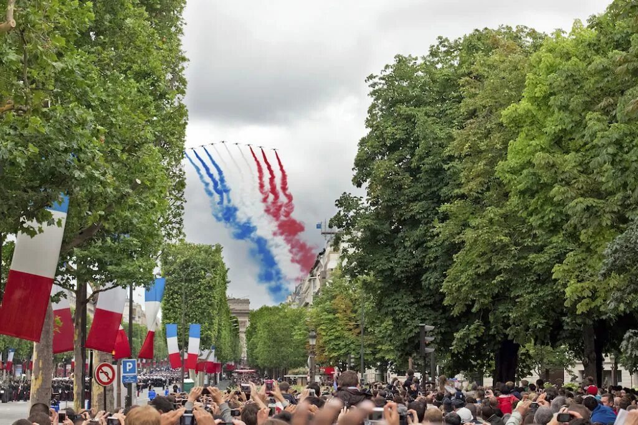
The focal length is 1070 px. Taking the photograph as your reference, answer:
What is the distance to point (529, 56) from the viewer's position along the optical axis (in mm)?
37625

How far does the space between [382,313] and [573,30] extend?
14649mm

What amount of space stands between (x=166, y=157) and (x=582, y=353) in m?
17.3

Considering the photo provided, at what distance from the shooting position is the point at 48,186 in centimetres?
1856

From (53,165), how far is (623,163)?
17014 millimetres

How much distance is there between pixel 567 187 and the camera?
31.0 metres

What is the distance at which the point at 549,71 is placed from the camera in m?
33.8

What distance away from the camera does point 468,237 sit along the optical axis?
117ft

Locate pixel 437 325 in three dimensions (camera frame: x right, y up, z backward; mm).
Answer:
(4649, -4417, -41750)

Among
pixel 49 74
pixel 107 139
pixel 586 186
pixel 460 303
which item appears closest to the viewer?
pixel 49 74

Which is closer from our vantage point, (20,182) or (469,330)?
(20,182)

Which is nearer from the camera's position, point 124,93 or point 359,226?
point 124,93

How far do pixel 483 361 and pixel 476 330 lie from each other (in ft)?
21.2

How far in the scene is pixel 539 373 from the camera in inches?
3145

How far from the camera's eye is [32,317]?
1884 cm

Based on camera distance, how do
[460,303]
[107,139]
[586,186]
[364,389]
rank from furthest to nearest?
1. [460,303]
2. [586,186]
3. [107,139]
4. [364,389]

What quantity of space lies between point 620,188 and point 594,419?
15.1 meters

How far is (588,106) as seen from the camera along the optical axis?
105 ft

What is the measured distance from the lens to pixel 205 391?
15297 mm

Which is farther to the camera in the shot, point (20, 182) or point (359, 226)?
point (359, 226)

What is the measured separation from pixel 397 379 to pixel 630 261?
34.2ft

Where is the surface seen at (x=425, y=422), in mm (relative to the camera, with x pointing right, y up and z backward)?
(860, -1701, -8633)

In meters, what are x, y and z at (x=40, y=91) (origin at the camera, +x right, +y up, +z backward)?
(-4.36, 1.90, -16.69)
